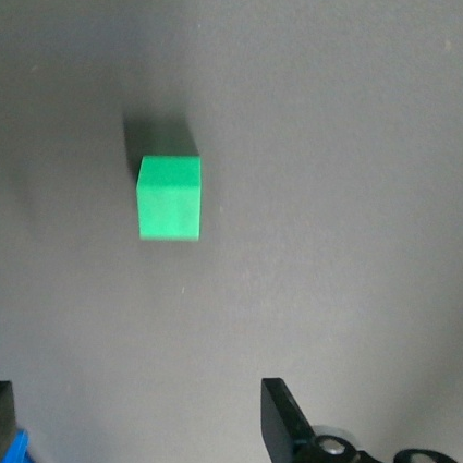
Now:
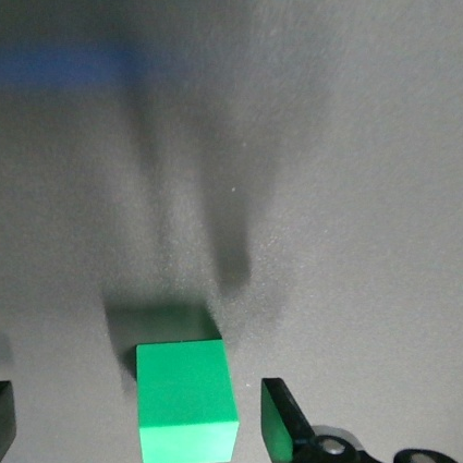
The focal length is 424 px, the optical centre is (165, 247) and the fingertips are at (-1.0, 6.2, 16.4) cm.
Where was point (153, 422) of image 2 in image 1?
[146, 185]
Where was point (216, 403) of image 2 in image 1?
[189, 180]
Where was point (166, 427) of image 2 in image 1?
[154, 187]
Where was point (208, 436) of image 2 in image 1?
[182, 204]
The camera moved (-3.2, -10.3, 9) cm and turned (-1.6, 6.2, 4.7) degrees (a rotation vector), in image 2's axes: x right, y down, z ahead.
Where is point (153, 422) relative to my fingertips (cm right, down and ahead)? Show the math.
Match in image 1: (146, 185)
Lens distortion: small
With the camera's turn undone = (146, 185) rotated by (1.6, -6.2, -4.7) degrees = (94, 176)
Disparity in y = 176 - 422 = -246 px
Pixels from centre = 176 - 247 = -71 px
Depth = (focal length * move down - pixels from centre * move ahead) / disparity = (424 * (-10.3) - (-71) * 9) / (-246) = (-4367.2 - (-639)) / (-246) = -3728.2 / (-246) = 15.2 cm
Right of the camera = (x - centre x) * depth / focal length = (153 - 165) * 15.2 / 424 = -0.4 cm
Down from the camera = (y - centre y) * depth / focal length = (422 - 247) * 15.2 / 424 = 6.3 cm
Offset = (right, down, depth) - fingertips = (-0.4, 6.3, 15.2) - (-1.0, 6.2, 16.4) = (0.6, 0.1, -1.2) cm
If I closed now, would that point be between the fingertips? yes
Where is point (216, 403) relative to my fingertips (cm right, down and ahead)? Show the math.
Match in image 1: (189, 180)
Lens distortion: small
With the camera's turn undone = (189, 180) rotated by (1.6, -6.2, -4.7) degrees = (137, 168)
Disparity in y = 168 - 403 = -235 px
Pixels from centre = 168 - 247 = -79 px
Depth = (focal length * move down - pixels from centre * move ahead) / disparity = (424 * (-10.3) - (-79) * 9) / (-235) = (-4367.2 - (-711)) / (-235) = -3656.2 / (-235) = 15.6 cm
Right of the camera = (x - centre x) * depth / focal length = (216 - 165) * 15.6 / 424 = 1.9 cm
Down from the camera = (y - centre y) * depth / focal length = (403 - 247) * 15.6 / 424 = 5.7 cm
Offset = (right, down, depth) - fingertips = (1.9, 5.7, 15.6) - (-1.0, 6.2, 16.4) = (2.9, -0.5, -0.8) cm
If I closed now, would that point be between the fingertips? maybe
